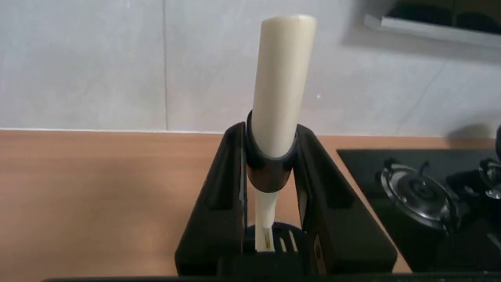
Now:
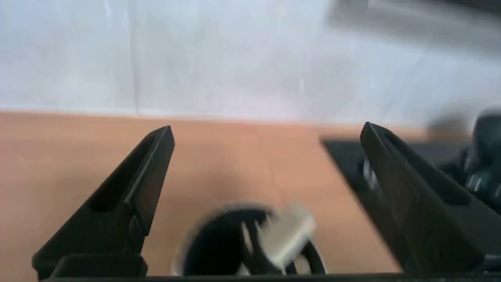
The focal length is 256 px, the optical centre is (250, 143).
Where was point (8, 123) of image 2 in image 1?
[62, 145]
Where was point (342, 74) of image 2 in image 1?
[358, 88]
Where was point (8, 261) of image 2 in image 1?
[73, 266]
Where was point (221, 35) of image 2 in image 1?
[242, 58]
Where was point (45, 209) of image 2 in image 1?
[97, 222]
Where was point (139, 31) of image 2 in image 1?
[169, 60]
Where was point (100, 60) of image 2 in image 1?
[135, 86]
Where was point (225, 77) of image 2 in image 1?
[246, 95]
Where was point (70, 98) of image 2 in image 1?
[109, 119]
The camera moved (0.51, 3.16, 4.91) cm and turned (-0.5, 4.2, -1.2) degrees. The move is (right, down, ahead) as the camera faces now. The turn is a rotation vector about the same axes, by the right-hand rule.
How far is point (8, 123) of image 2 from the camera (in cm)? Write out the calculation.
In image 1: (62, 145)
Lens distortion: too large to triangulate
Estimated depth ~ 50.3 cm
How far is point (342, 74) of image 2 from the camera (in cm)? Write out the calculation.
In image 1: (358, 88)
Lens distortion: small
Without the rotation = (358, 88) rotated by (0.5, -4.2, 1.2) degrees = (338, 89)
Shift in y = 89 - 74 = 15 px
Pixels from centre = 89 - 143 = -54 px
Depth = (focal length * move down - pixels from centre * move ahead) / shift = (256 * 3.16 - (-54) * 4.91) / 15 = (808.96 - (-265.14)) / 15 = 1074.1 / 15 = 71.6 cm
